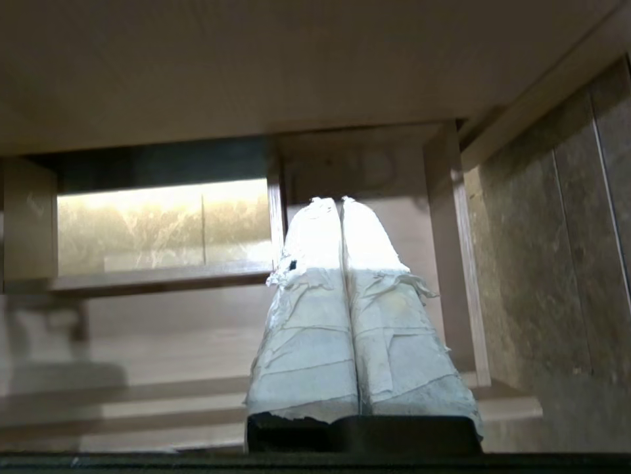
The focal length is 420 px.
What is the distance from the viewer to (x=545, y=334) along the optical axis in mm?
645

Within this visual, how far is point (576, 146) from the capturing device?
1.770ft

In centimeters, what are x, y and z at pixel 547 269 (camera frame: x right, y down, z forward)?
(33.9, 4.8, 62.5)

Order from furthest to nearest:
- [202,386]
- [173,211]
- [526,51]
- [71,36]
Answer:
[173,211]
[202,386]
[526,51]
[71,36]

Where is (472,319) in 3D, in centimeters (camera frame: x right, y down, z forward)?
(22.6, 11.9, 61.5)

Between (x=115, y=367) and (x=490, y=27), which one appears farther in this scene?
(x=115, y=367)

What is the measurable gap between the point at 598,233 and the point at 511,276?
225 mm

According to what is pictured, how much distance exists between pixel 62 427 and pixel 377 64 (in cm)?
61.5

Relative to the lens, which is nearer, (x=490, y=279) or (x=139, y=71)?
(x=139, y=71)

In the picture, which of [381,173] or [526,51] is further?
[381,173]

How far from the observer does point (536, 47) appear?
0.39m

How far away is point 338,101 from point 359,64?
0.07 m

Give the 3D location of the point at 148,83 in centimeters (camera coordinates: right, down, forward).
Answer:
(-14.5, -13.3, 36.2)

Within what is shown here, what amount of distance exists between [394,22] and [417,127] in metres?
0.32

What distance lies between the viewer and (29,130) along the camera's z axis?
0.42 metres

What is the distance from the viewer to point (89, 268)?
91.7 cm

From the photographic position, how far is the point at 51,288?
592 millimetres

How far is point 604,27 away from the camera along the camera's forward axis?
372 mm

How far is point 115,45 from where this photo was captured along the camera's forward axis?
30.0 cm

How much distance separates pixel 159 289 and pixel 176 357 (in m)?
0.12

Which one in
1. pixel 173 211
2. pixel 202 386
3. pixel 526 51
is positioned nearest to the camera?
pixel 526 51

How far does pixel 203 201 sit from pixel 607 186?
0.75m

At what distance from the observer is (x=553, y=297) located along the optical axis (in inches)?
24.33
